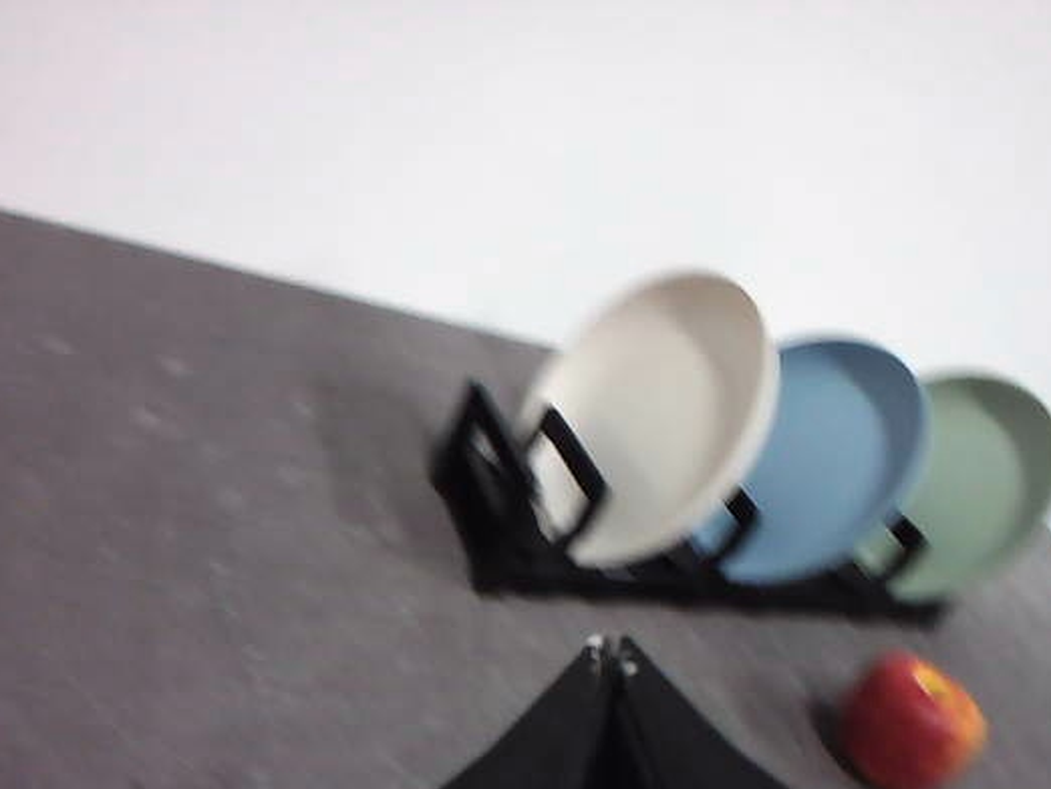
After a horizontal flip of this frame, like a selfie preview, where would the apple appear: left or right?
left

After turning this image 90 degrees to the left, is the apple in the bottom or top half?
top

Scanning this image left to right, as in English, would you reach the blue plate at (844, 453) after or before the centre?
after

